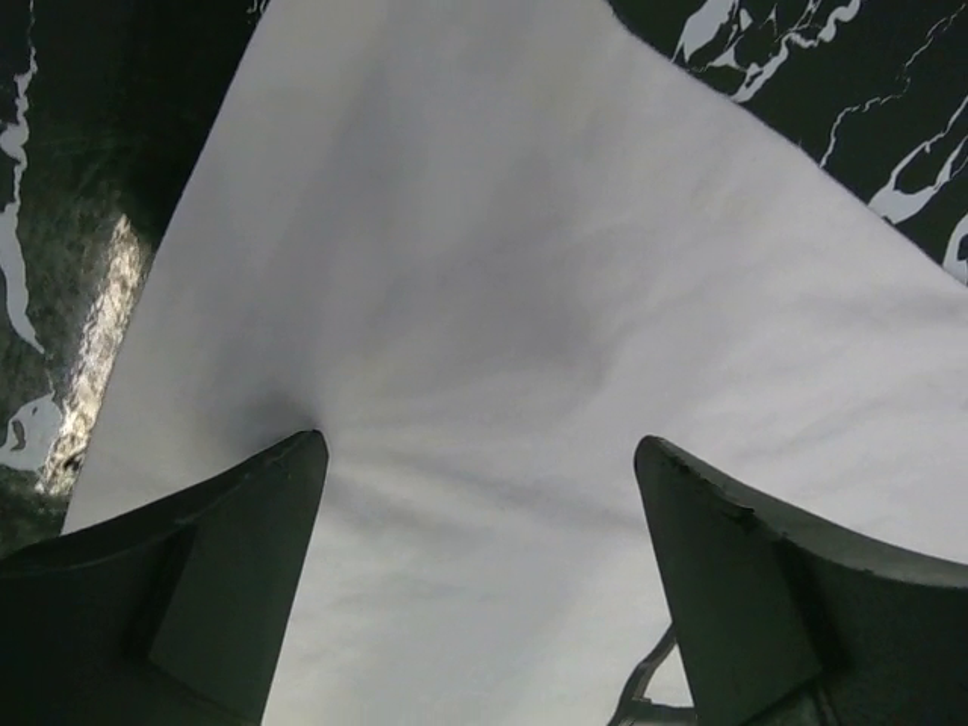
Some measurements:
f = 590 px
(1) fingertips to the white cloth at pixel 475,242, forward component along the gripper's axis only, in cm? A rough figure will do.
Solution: 3
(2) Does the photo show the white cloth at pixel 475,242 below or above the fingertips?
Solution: above
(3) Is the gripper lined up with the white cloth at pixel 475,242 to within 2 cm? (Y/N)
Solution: N
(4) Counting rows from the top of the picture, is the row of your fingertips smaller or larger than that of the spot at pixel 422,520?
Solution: smaller
